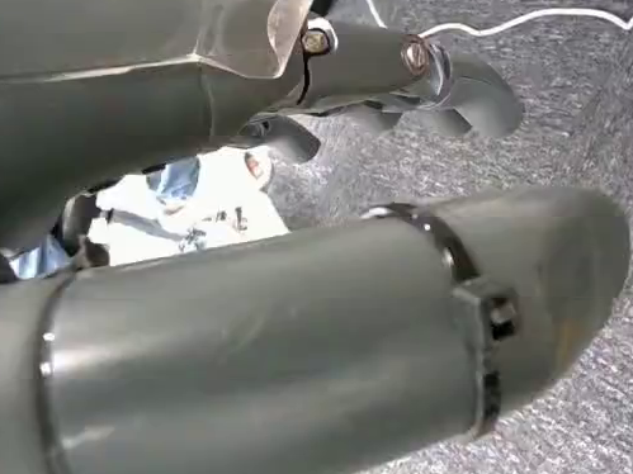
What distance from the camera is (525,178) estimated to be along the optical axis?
0.76m

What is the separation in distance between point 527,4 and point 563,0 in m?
0.07

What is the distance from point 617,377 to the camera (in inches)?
23.08

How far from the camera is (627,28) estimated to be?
677 millimetres

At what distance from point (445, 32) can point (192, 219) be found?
26.16 inches

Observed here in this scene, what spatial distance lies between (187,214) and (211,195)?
6.7cm

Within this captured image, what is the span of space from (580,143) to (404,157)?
0.35 meters

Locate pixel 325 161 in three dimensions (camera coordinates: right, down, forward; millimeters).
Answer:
(23, -164, 1207)

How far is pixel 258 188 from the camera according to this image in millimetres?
1236

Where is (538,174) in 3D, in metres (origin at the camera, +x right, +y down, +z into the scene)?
(0.316, -0.090, 0.743)

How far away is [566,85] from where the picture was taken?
0.74 metres

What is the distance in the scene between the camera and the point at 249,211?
1214mm

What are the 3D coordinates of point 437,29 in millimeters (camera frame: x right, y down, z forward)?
(227, -388, 1010)

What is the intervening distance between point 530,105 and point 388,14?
19.05 inches

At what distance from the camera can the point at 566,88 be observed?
0.74 m

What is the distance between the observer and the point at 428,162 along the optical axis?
934mm

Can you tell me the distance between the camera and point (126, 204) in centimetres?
130.6

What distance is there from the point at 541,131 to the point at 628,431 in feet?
1.39
